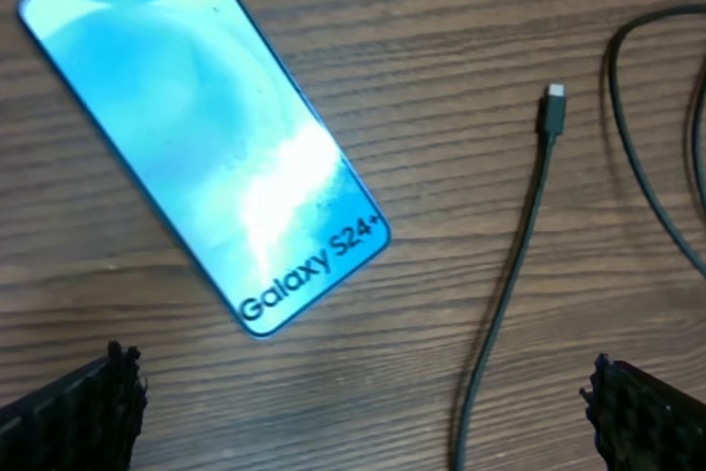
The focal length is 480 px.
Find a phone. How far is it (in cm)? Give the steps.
Location: (144, 31)
Endpoints: (134, 176), (285, 68)
Size in pixels = sqrt((285 - 134)**2 + (176 - 68)**2) = 186 px
True size ~ 7.4 cm
Depth = focal length * true size / size in pixels = 480 * 7.4 / 186 = 19.1 cm
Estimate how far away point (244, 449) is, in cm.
19.6
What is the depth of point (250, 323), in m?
0.193
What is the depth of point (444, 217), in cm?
23.0
